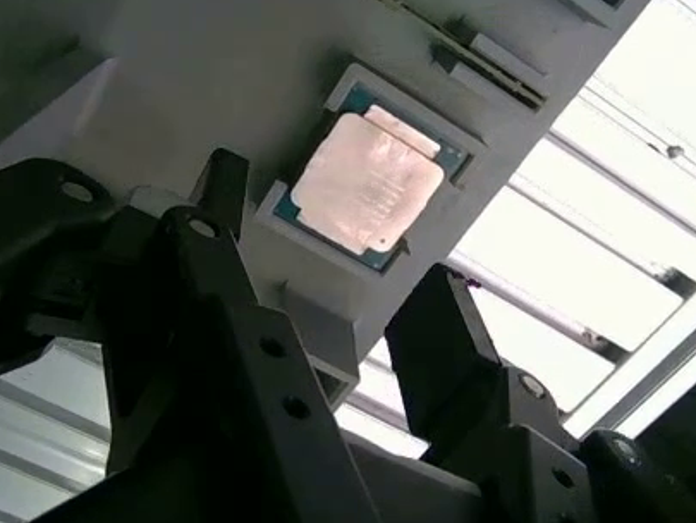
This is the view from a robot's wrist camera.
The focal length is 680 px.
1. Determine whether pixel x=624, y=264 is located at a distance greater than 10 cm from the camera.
Yes.
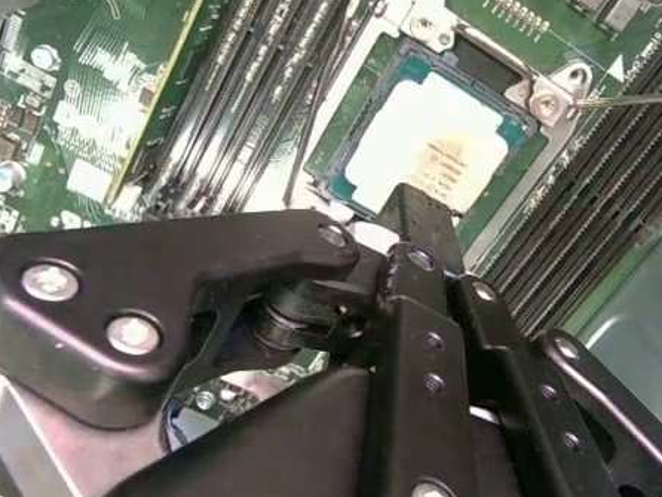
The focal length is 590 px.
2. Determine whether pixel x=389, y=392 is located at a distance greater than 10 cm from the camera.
No.
